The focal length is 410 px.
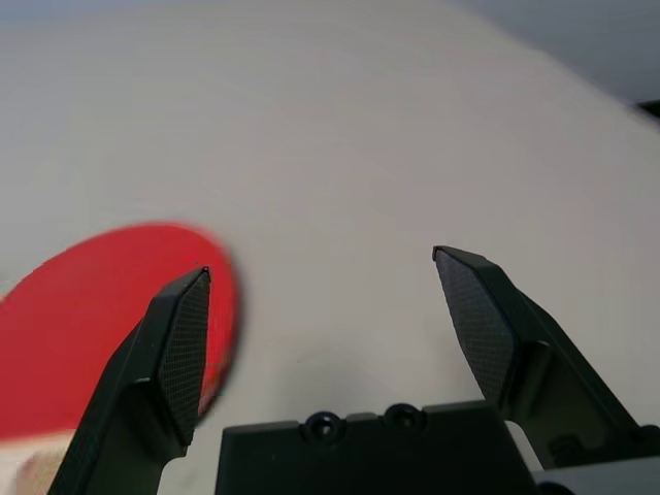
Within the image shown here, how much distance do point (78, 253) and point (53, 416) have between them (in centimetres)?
11.2

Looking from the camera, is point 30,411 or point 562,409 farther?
point 30,411

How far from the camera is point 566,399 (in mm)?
77

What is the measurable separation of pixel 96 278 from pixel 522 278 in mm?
264

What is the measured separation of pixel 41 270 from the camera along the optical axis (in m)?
0.262

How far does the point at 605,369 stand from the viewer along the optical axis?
0.200m

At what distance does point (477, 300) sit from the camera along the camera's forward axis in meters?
0.101

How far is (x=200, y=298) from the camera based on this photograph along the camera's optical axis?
4.48 inches

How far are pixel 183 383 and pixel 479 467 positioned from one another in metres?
0.064

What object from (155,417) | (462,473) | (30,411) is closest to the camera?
(462,473)

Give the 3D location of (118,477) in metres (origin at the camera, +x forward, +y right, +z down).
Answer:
(0.069, -0.036, 0.040)

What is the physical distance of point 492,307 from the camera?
92mm

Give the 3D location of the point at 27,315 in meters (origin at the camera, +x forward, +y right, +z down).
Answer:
(0.240, -0.178, 0.041)

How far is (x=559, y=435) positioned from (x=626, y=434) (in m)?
0.016

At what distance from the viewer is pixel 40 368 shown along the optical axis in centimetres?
21.7

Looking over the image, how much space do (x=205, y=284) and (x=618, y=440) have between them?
0.332ft

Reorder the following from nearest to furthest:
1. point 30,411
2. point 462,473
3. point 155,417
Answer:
point 462,473 < point 155,417 < point 30,411

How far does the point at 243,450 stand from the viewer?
0.061 meters

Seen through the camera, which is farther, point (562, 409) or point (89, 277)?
point (89, 277)

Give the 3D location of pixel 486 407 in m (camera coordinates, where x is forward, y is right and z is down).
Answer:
(0.066, 0.027, 0.027)

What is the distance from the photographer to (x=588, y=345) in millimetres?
209

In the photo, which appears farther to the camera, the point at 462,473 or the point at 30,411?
the point at 30,411
